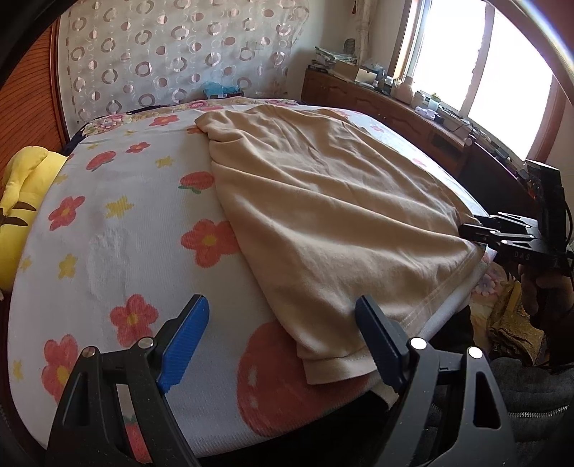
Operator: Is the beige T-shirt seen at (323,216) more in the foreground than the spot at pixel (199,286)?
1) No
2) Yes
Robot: 1
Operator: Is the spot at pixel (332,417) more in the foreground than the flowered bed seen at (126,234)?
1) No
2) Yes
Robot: 2
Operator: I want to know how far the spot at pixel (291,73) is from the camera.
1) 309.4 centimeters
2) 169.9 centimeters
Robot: 2
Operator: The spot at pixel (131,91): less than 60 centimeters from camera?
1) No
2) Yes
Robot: 1
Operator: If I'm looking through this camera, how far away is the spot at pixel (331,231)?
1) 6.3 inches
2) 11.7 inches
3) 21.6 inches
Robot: 1
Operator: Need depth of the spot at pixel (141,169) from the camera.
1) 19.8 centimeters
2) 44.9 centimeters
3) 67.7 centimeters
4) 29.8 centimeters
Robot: 1
